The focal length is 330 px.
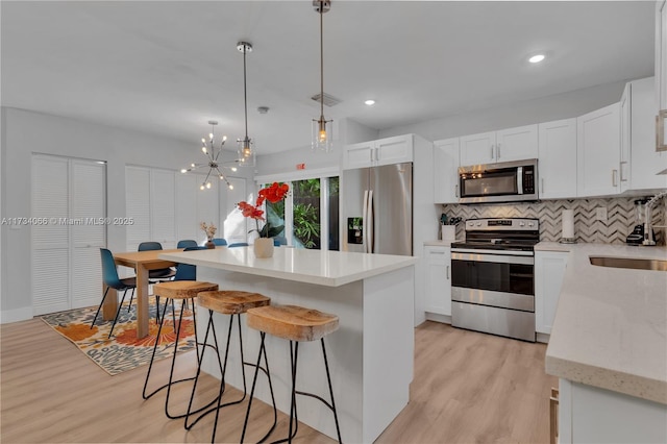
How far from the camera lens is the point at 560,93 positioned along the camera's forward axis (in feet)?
11.6

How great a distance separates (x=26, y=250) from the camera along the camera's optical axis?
13.4 ft

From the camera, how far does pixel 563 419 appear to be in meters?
0.63

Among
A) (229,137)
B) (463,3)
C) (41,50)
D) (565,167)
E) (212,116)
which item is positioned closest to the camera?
(463,3)

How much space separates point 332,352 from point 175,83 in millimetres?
3052

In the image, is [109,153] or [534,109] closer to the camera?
[534,109]

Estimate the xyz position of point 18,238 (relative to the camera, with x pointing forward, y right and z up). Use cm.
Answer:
(403, -390, -20)

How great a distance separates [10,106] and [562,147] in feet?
20.6

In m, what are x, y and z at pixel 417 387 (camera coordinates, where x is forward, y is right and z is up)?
(2.33, 0.60, -1.18)

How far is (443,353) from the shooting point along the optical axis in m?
2.92

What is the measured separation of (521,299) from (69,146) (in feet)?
19.3

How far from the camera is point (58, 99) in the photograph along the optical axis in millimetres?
3734

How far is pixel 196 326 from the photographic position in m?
2.59

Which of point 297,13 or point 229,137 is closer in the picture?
point 297,13

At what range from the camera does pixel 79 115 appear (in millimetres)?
4270

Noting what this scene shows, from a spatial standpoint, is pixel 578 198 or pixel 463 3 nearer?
pixel 463 3

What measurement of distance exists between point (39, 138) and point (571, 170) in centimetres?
625

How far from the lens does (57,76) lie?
10.3ft

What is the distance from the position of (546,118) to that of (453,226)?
1.56 m

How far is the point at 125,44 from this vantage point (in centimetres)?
258

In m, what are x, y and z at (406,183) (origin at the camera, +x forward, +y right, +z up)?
(3.69, 0.83, 0.43)

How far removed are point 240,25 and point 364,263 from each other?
191 cm

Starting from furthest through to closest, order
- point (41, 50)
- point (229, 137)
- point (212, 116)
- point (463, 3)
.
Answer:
point (229, 137)
point (212, 116)
point (41, 50)
point (463, 3)
